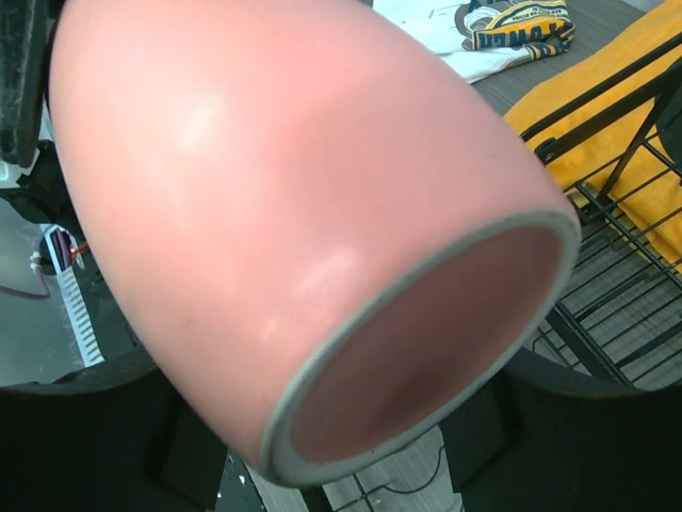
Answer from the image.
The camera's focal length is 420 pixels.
Q1. What's the range from the camera to the spot at 342,130?
A1. 0.051 meters

Q2. Calculate the distance from the spot at 437,389 to the spot at 20,107.
A2. 0.102 meters

Q3. Say the depth of the spot at 75,365.
A3. 0.516 meters

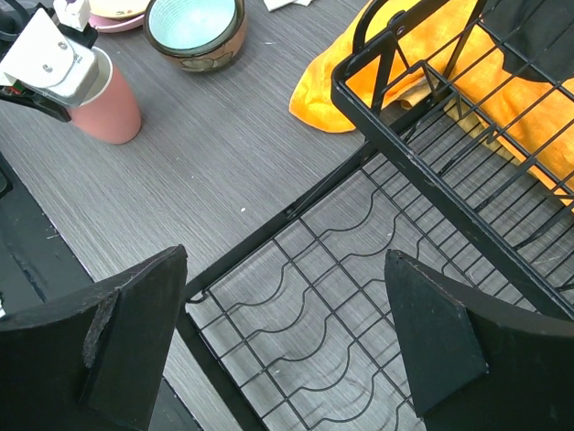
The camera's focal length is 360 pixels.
Q4. What's the range from the camera to the spot at 515,408?
A4. 0.065 meters

Q5. Calculate the distance from the spot at 157,70 to the spot at 58,50.
A5. 0.275 meters

Q6. Say the depth of the spot at 190,205.
A6. 0.443 meters

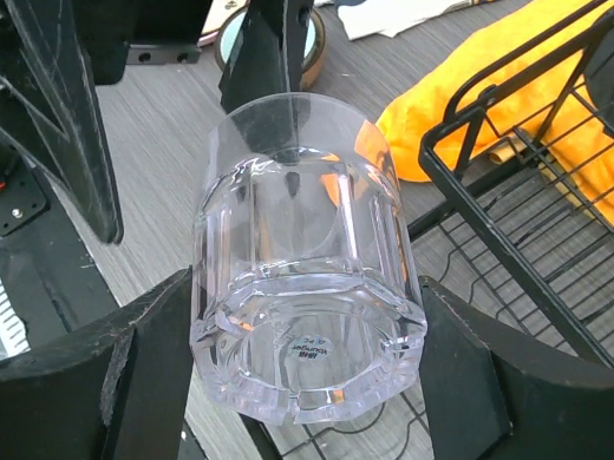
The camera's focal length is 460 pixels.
Q7. What's the range from the camera to the spot at 90,196?
A7. 0.161 meters

Q8. Calculate the distance from the spot at 90,196 to the spot at 7,116.
A8. 0.052 meters

Q9. Say the depth of the spot at 151,102.
A9. 0.603 meters

